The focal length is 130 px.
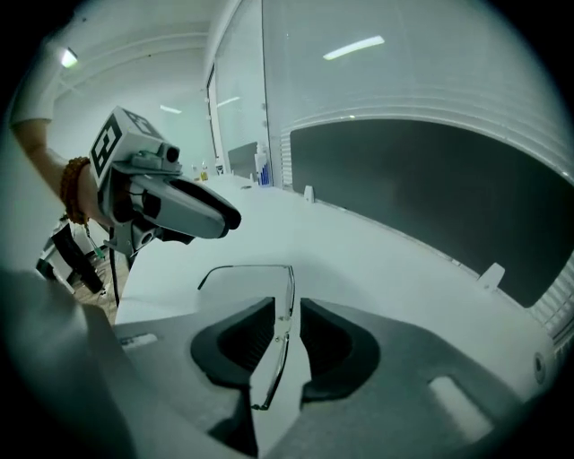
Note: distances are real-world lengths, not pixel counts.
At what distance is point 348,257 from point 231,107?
4.393 feet

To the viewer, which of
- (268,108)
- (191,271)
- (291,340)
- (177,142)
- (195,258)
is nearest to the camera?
(291,340)

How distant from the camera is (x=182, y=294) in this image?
0.594 ft

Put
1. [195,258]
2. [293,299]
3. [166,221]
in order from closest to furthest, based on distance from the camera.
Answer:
[166,221] → [293,299] → [195,258]

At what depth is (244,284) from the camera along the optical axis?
0.668 ft

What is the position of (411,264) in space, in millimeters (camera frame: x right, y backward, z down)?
(236, -202, 68)

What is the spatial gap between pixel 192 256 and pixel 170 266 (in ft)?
0.177

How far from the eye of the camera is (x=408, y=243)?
24.8cm

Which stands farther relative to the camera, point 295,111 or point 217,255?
point 295,111

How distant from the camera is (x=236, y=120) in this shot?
844 mm

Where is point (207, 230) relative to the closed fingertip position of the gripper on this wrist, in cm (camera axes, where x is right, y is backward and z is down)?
(-6.3, -0.2, -5.1)

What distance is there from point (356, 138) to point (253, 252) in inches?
14.21

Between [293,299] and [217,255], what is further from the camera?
[217,255]

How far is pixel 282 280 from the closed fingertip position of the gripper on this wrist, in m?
0.107

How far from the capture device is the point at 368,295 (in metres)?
0.170

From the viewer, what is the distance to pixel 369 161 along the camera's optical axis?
27.6 centimetres

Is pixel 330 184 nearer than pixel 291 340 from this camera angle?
No

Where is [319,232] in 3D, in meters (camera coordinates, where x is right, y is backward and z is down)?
(0.076, -0.315, 0.010)

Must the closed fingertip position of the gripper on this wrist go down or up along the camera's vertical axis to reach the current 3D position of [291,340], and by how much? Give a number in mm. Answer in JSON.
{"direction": "down", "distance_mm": 82}

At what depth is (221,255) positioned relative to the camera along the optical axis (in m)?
0.267

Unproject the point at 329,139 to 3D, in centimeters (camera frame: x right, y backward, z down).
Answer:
(12.1, -33.9, -25.6)

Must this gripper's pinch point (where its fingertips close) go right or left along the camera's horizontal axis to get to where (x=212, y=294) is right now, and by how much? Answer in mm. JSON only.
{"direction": "left", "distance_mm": 113}

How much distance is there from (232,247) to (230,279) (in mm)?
88

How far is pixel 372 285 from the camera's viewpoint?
0.598 feet

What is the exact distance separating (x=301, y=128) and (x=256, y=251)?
0.430m

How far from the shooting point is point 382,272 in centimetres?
20.0

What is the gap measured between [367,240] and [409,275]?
113 mm
